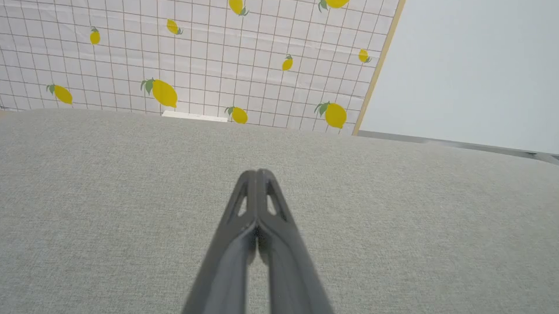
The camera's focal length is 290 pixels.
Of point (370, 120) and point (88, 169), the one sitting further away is point (370, 120).
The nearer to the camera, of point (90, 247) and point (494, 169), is point (90, 247).
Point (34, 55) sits 78.5 centimeters from the camera.
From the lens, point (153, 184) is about 28.7 centimeters away.
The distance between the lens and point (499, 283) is 27.2 centimeters.
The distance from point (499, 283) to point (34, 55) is 117.5 centimeters.
